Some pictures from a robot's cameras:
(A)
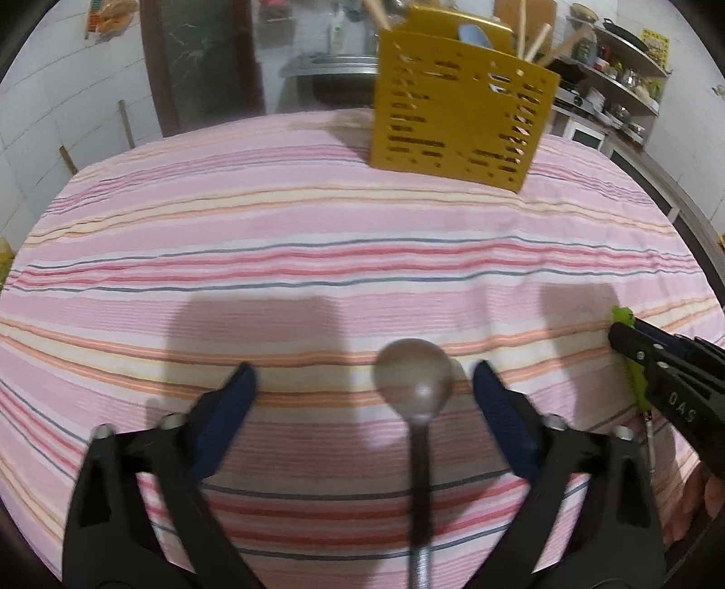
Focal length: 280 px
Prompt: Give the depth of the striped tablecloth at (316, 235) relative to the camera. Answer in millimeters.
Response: 174 millimeters

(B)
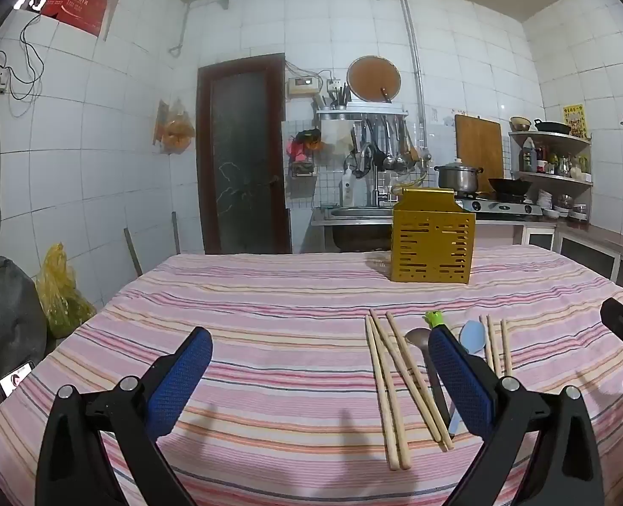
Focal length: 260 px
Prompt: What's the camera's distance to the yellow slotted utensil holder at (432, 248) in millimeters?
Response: 425 millimeters

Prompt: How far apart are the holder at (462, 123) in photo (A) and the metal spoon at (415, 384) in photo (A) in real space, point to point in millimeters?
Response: 202 millimeters

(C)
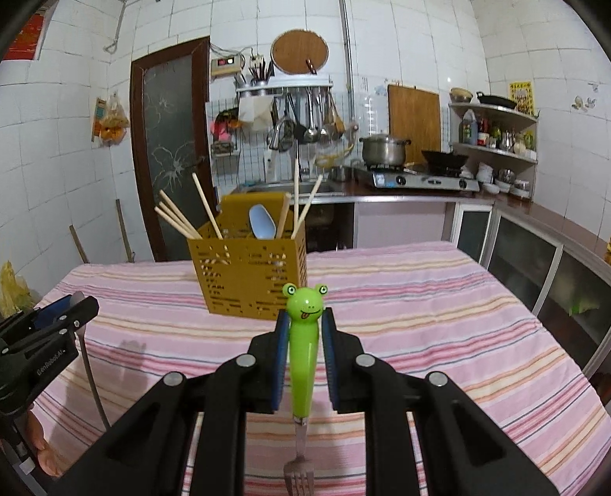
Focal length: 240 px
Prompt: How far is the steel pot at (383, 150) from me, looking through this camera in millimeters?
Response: 1129 millimeters

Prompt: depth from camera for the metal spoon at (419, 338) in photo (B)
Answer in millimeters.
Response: 276 millimeters

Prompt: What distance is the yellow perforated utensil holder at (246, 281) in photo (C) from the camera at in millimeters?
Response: 312 millimeters

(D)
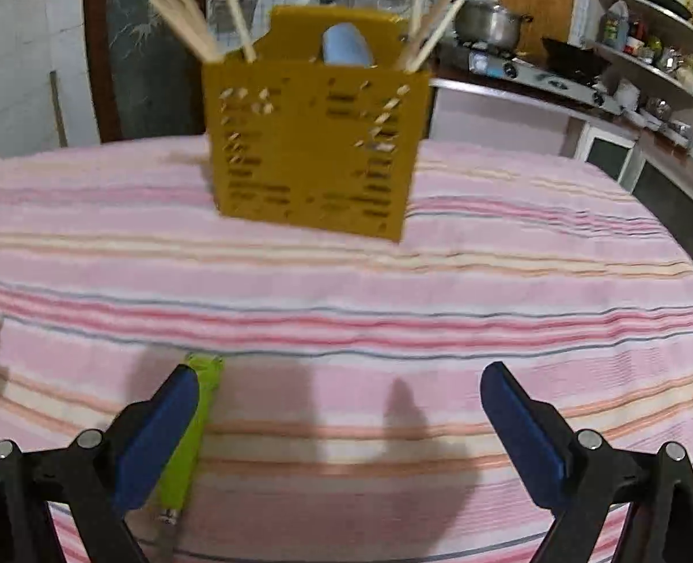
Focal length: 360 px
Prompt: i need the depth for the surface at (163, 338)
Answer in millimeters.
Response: 182 millimeters

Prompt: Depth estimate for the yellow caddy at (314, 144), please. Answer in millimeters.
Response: 226 millimeters

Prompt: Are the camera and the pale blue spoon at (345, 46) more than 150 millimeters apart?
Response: yes

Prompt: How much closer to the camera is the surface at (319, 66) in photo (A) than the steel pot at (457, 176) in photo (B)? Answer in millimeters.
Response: 552 millimeters

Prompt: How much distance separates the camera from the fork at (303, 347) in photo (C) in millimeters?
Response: 110 millimeters

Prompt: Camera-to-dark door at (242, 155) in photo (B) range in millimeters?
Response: 1680 millimeters

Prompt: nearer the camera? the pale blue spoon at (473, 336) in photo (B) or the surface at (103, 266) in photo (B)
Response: the pale blue spoon at (473, 336) in photo (B)

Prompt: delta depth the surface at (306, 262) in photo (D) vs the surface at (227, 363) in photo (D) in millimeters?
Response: 63 millimeters

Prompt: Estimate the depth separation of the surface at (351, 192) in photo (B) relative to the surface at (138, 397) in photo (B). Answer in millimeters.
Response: 1580 millimeters

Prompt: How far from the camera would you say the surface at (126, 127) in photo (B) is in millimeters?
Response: 1142 millimeters

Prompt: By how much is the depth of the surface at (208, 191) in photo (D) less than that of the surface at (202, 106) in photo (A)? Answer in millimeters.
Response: 811 millimeters

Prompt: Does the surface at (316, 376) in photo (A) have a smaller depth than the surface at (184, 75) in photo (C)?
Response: yes

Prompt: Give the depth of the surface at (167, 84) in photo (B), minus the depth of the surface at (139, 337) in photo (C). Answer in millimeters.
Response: 1195 millimeters

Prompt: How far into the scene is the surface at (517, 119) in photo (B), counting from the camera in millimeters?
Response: 1367 millimeters

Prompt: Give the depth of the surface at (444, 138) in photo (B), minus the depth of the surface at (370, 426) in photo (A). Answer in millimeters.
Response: 1444 millimeters

